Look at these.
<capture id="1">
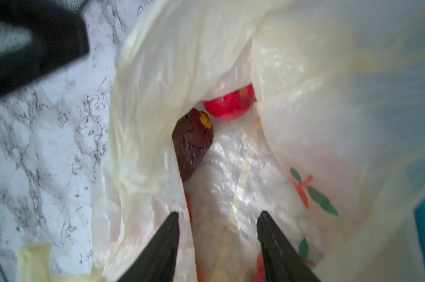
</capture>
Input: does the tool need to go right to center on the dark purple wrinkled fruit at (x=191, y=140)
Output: no
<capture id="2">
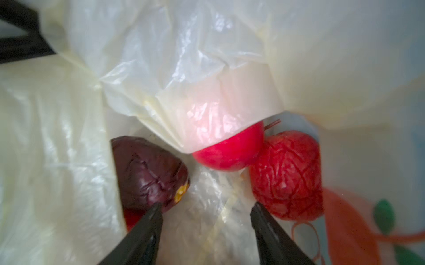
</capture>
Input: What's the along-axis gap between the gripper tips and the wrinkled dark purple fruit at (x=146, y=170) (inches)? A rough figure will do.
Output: 1 inch
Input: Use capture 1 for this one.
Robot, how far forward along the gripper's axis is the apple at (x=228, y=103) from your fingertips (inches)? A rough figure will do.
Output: 4 inches
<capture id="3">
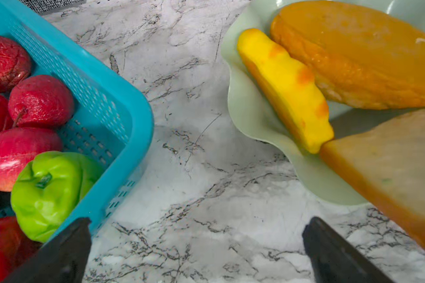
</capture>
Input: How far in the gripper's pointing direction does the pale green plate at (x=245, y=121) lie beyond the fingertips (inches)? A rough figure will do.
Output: 4 inches
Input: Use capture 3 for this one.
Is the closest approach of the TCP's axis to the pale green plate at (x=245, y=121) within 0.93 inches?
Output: no
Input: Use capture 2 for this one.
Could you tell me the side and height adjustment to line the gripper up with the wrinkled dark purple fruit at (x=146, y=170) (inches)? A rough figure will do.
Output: 2 inches to the left and 0 inches up
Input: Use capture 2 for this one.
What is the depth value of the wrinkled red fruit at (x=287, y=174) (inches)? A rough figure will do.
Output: 4 inches
